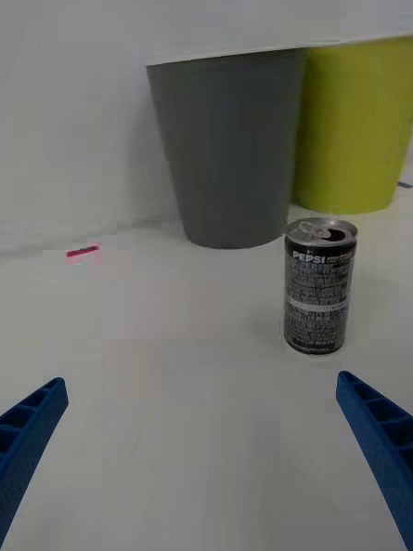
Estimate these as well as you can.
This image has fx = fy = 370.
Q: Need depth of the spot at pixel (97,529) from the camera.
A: ~7.7 in
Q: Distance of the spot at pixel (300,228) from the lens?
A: ~11.1 in
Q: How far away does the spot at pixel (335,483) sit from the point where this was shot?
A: ~8.1 in
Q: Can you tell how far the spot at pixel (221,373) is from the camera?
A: ~11.5 in
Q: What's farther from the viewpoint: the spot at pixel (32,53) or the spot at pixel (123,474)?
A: The spot at pixel (32,53)
